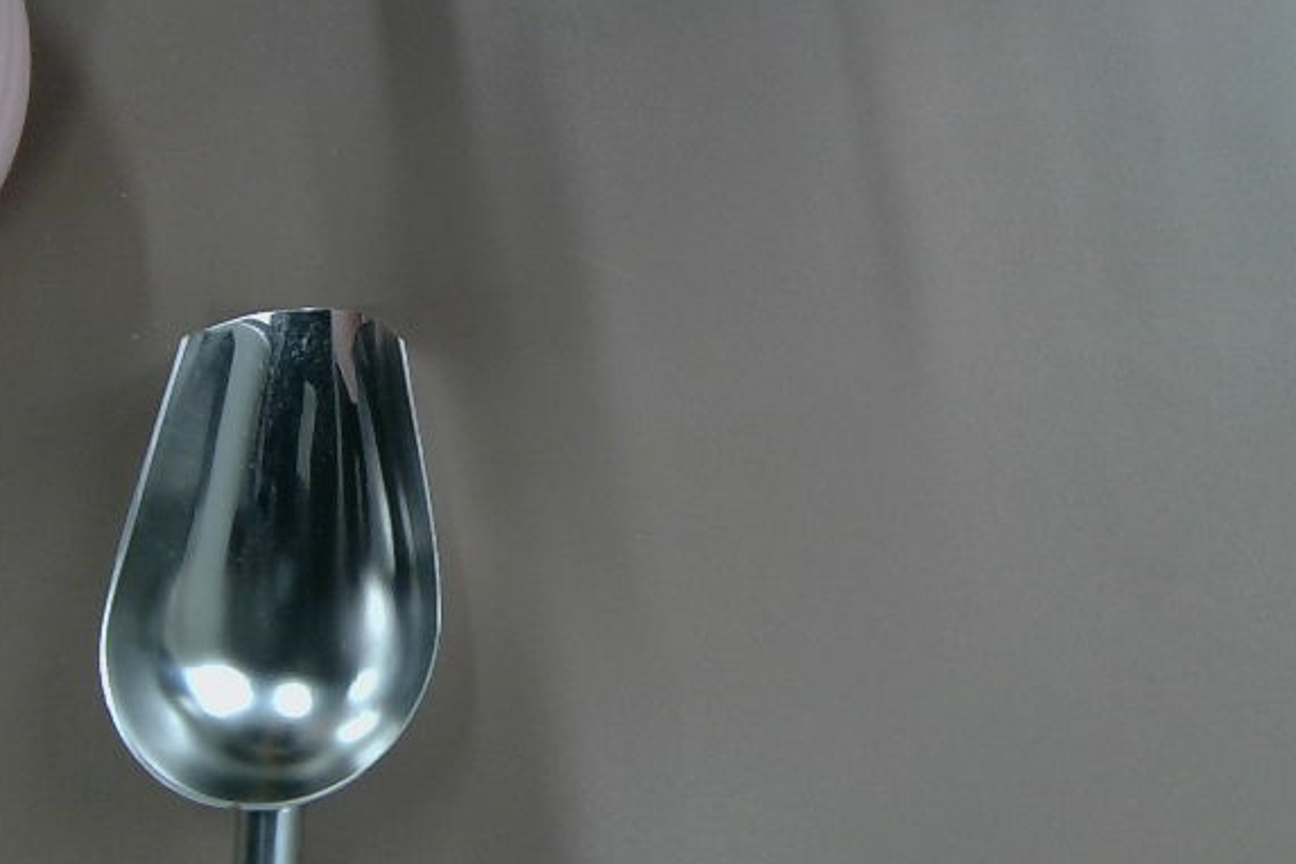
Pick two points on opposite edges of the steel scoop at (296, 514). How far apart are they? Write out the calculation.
True span ≈ 14.6 cm
Endpoints: (230, 806), (343, 310)
Span in the image = √((343 − 230)² + (806 − 310)²) = 509 px
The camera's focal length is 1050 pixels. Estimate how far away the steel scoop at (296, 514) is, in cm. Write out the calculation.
Distance from the camera = focal length × true span / span in the image = 1050 × 14.6 / 509 = 30.1 cm
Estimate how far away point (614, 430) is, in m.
0.332
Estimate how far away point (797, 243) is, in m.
0.333
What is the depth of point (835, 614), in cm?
32.6
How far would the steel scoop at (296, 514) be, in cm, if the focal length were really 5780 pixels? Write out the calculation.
Distance from the camera = focal length × true span / span in the image = 5780 × 14.6 / 509 = 165.8 cm
